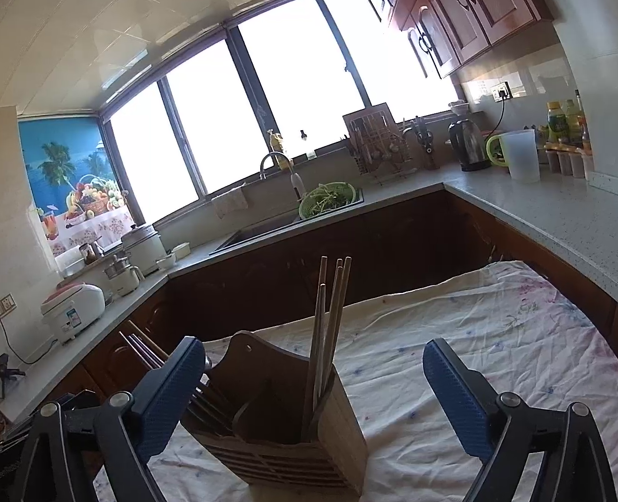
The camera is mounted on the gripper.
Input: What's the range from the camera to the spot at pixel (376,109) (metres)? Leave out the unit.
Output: 1.46
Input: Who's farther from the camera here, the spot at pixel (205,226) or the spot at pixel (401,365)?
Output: spot at pixel (205,226)
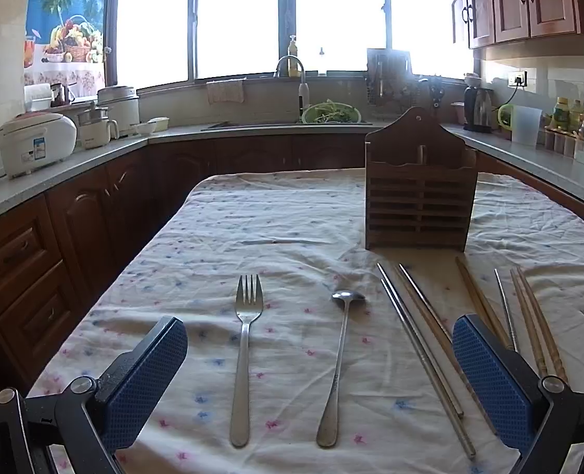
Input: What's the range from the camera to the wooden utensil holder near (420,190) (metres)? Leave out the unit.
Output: 0.37
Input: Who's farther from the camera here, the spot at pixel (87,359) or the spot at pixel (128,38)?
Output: spot at pixel (128,38)
